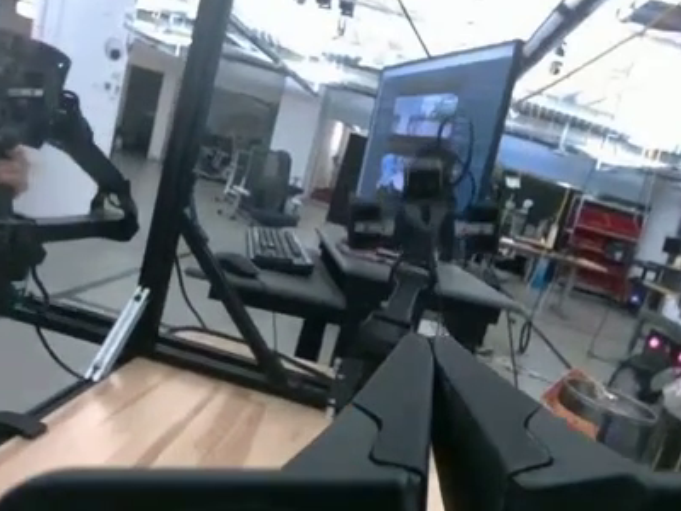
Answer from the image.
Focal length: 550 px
For point 75,350 and point 217,157, which is farther from the camera?
point 217,157
Give me the range from the camera to point 618,58. I need it in meters. Leave out the unit.
4.77
Of point 21,252 and point 515,5, which is a longer way from the camera?
point 515,5
Length of the straight line joining point 217,157 and point 21,252 (meters)? Leave out the unit.
4.29
How far from point 618,58 is point 75,350 (meters)? Leave out the unit.
5.21
